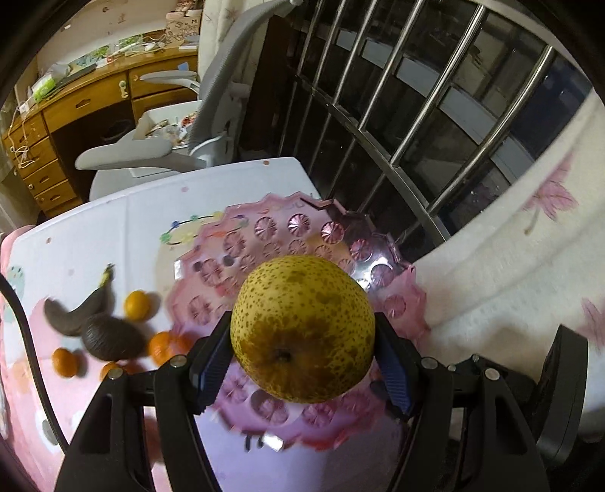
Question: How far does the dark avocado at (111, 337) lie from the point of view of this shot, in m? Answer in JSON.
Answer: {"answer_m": 0.17}

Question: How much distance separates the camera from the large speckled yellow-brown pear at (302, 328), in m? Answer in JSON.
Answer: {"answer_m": 0.08}

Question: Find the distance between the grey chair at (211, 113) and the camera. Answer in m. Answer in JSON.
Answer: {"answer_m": 0.42}

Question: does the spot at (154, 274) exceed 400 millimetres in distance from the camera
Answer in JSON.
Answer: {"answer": false}

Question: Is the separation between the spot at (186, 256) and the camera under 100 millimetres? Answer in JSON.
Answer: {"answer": false}

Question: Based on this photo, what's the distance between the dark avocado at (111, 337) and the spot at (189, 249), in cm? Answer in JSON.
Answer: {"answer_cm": 16}

